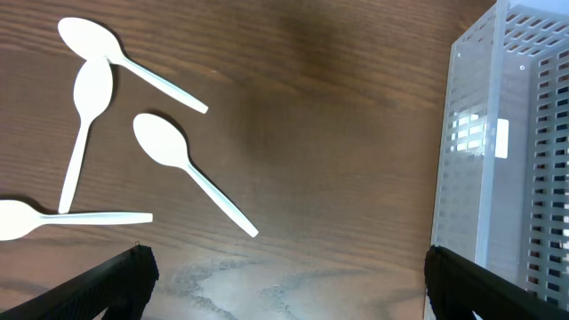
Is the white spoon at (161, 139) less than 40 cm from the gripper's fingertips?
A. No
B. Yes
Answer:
B. Yes
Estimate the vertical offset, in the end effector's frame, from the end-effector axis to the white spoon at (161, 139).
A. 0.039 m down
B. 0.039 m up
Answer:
A. 0.039 m down
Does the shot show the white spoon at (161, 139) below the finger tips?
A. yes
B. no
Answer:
B. no
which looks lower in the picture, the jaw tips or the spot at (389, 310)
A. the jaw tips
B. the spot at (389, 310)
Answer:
B. the spot at (389, 310)
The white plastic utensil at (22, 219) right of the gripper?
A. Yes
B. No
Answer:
B. No
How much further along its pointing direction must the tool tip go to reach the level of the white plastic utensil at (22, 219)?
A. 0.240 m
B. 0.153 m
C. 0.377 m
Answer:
B. 0.153 m
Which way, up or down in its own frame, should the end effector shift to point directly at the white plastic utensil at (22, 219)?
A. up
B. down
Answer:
B. down
